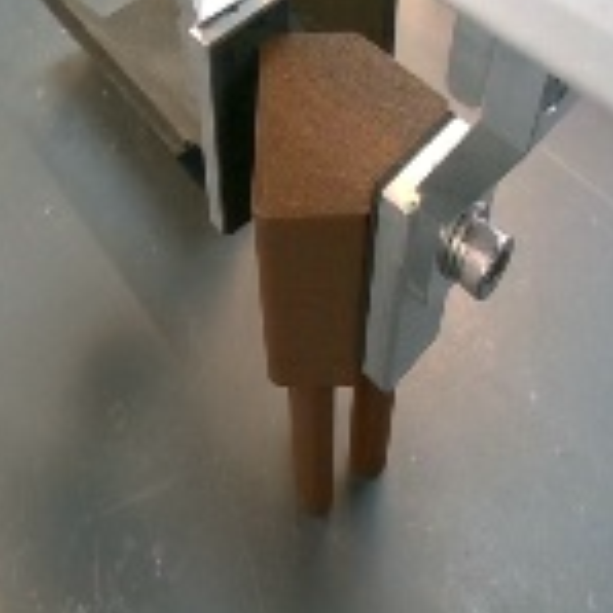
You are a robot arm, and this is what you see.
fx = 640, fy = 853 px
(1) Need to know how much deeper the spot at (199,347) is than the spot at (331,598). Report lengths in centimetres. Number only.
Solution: 4.6
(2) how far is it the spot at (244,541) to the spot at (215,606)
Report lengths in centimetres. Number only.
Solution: 1.7
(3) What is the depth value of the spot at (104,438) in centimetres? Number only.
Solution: 20.9
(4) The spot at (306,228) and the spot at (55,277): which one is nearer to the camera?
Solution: spot at (306,228)
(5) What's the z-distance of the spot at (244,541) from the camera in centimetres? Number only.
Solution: 19.0
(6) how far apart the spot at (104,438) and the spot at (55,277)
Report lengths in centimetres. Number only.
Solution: 6.2
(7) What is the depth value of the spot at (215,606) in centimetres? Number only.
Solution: 18.0
